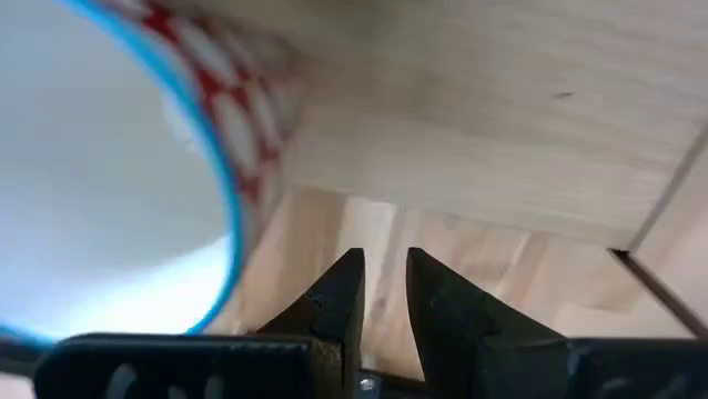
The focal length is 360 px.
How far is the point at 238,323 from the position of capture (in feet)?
0.926

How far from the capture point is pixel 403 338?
0.896 feet

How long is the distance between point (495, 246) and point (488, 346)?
19.1cm

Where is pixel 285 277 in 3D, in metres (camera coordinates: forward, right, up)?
(0.259, -0.049, -0.056)

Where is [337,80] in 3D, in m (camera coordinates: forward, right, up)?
(0.153, -0.007, 0.051)

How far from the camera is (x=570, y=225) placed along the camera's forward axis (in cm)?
17.5

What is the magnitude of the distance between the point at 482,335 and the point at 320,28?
0.130 m

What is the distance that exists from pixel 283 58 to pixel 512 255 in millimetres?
184

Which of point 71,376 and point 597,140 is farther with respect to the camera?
point 597,140

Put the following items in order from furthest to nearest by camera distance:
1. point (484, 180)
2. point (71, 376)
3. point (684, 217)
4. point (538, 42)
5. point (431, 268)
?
point (684, 217) > point (484, 180) > point (538, 42) > point (431, 268) > point (71, 376)

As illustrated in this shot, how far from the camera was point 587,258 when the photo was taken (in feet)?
0.756

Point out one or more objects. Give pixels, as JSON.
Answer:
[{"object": "mug", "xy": [121, 189]}]

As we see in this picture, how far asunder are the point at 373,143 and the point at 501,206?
69 millimetres

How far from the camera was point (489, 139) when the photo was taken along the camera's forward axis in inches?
6.30

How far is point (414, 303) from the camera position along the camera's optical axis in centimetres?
9.2

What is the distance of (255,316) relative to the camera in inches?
10.92

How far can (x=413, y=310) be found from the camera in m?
0.094

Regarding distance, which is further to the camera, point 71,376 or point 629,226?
point 629,226
